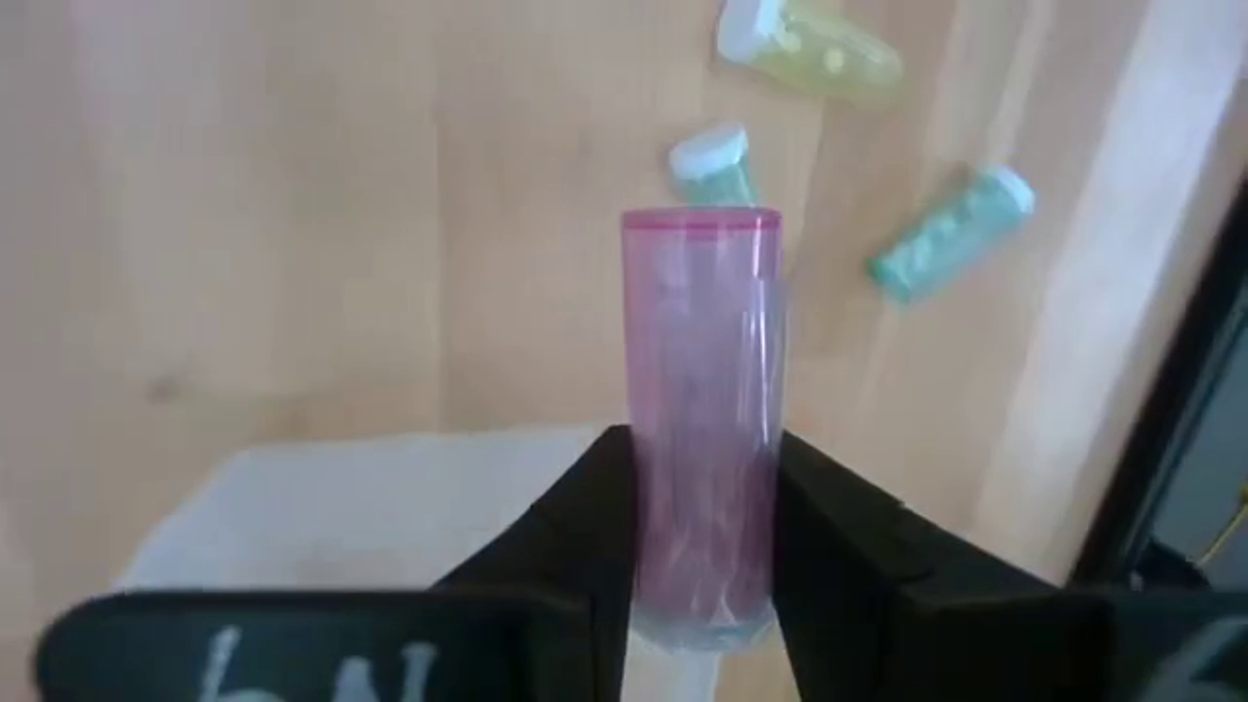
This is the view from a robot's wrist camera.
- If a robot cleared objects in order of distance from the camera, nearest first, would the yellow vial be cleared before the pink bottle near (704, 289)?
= no
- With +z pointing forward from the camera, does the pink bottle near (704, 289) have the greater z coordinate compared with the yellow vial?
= no
